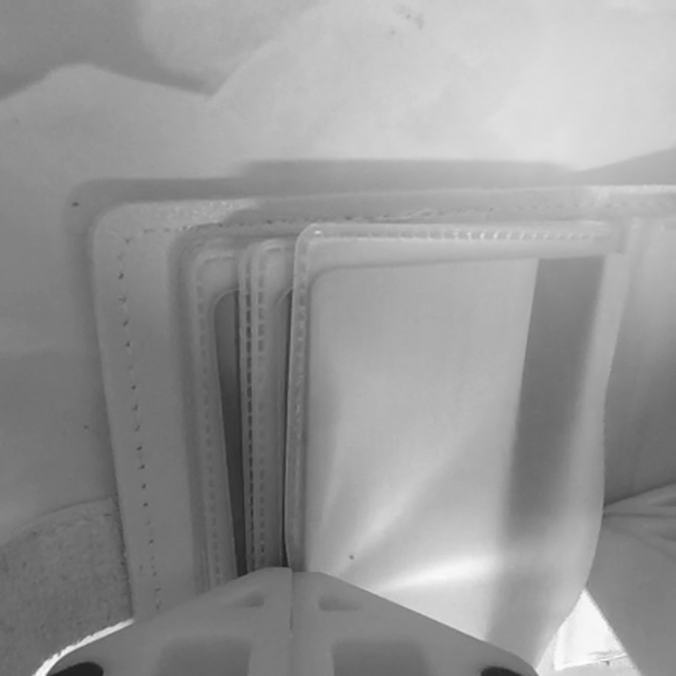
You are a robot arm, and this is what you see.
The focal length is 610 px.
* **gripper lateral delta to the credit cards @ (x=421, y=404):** 2 centimetres to the right
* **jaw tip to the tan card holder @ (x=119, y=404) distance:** 4 centimetres
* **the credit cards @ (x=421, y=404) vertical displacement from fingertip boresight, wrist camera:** 3 centimetres up
